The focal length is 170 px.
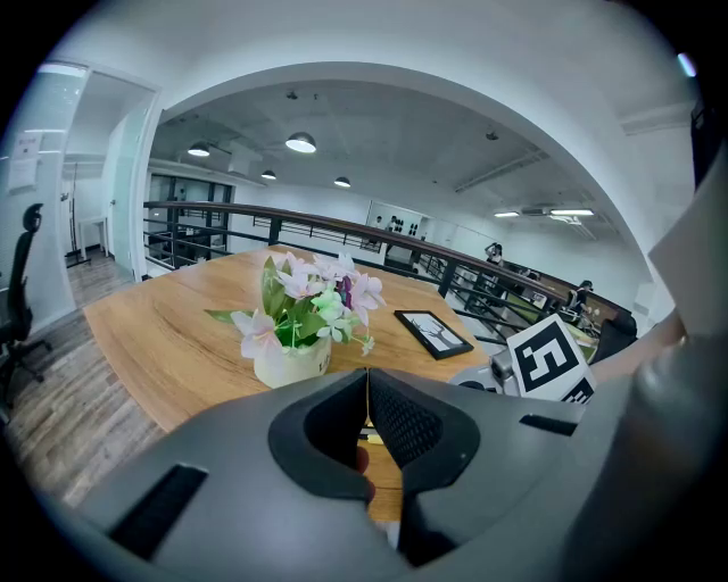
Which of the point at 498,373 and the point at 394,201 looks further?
the point at 394,201

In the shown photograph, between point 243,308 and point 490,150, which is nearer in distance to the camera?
point 243,308

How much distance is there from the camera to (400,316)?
511mm

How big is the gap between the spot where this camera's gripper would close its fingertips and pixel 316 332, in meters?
0.083

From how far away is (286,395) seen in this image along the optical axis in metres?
0.067

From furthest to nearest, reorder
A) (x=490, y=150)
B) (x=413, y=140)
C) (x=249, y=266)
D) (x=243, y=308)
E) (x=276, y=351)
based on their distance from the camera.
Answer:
1. (x=413, y=140)
2. (x=490, y=150)
3. (x=249, y=266)
4. (x=243, y=308)
5. (x=276, y=351)

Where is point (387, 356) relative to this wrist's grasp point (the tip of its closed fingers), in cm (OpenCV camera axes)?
(4.0, 9.0, 23.5)

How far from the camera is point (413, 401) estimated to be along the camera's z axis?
0.063 metres

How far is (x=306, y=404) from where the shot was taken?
6.1 cm

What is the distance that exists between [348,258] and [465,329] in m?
0.537

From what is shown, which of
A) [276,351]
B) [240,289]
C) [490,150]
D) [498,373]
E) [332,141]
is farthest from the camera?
[332,141]

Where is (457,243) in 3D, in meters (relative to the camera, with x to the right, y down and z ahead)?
(3.355, -1.611, 5.609)

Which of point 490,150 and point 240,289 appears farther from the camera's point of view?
point 490,150

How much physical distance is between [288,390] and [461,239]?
22.026 feet

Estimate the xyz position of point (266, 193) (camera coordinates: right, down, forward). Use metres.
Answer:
(-3.623, -3.522, 5.372)

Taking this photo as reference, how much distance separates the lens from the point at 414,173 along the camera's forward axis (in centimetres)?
458.2

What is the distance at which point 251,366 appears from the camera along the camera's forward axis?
23.1 centimetres

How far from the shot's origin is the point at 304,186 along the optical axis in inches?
206.09

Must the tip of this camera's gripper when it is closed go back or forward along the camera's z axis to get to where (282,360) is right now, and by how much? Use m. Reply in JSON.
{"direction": "forward", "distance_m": 0.077}

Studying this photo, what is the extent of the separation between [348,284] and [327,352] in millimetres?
123

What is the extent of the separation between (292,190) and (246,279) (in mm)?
6295

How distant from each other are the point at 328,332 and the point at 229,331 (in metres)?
0.257

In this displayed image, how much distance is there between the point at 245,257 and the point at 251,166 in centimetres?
620.2

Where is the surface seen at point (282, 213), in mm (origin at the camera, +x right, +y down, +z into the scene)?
(-568, -526, 1068)

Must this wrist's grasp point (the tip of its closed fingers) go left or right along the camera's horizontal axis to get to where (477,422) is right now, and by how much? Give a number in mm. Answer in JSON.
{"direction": "right", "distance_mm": 30}

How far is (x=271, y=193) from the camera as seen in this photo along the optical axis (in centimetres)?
538.2

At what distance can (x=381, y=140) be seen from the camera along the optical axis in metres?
3.338
